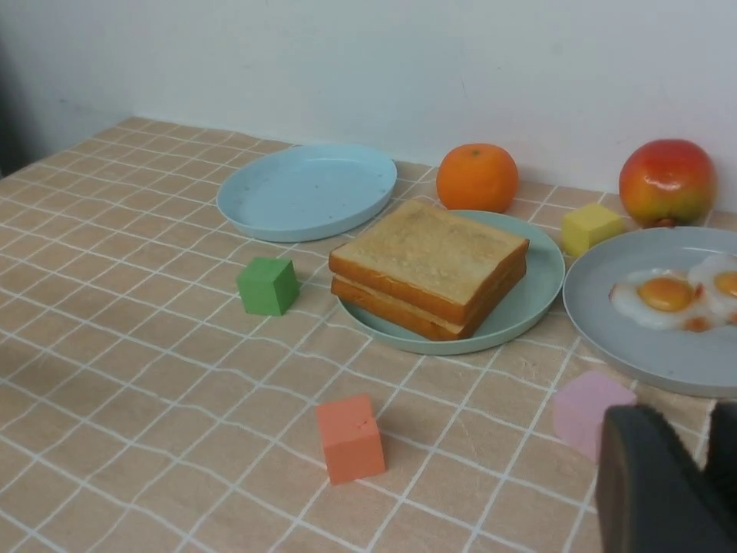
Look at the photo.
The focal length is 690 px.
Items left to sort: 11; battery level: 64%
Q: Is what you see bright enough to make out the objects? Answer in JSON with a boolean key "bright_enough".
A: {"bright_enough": true}
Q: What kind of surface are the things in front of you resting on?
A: A tan surface with a white grid
Q: Estimate the distance between the camera and the grey-blue plate at (x=701, y=369). Give it in cm.
A: 45.8 centimetres
Q: Which is the closer of the two, the pink cube at (x=579, y=411) or the slices at (x=429, y=250)?
A: The pink cube
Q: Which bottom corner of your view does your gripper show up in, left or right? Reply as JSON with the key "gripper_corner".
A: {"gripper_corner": "right"}
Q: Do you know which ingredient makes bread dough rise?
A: Yeast
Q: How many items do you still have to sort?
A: I have 11 items left to sort.
Q: Please tell me the depth of the point at (x=11, y=280) as seen from the camera. Give it in cm.
A: 68.3 centimetres
Q: Compute the depth of the point at (x=662, y=504) in camera coordinates. Give it in cm.
A: 8.4 centimetres
